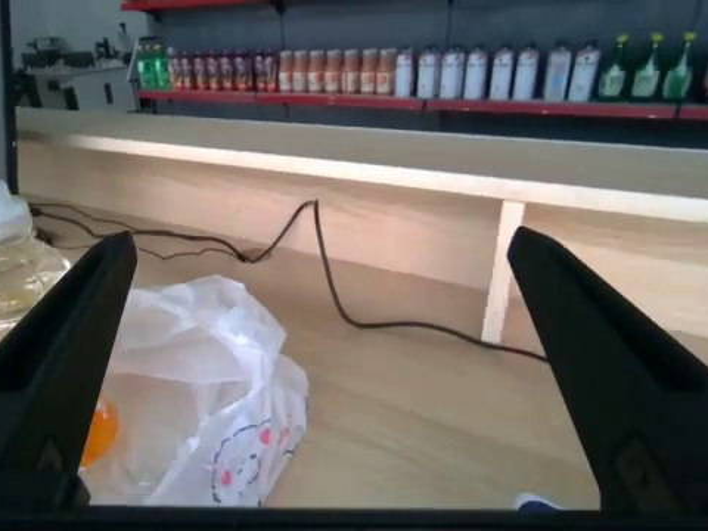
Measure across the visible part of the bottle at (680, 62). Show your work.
Physical span: about 19.9 cm
Edge pixels: (673, 101), (687, 33)
Apparent span = sqrt((687 - 673)^2 + (101 - 33)^2) = 69 px
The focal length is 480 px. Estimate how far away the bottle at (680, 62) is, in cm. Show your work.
Depth = focal length * physical span / apparent span = 480 * 19.9 / 69 = 138.4 cm
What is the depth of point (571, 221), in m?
0.450
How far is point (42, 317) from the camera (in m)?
0.089
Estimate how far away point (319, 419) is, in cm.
37.8
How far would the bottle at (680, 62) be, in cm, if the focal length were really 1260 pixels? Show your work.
Depth = focal length * physical span / apparent span = 1260 * 19.9 / 69 = 363.4 cm
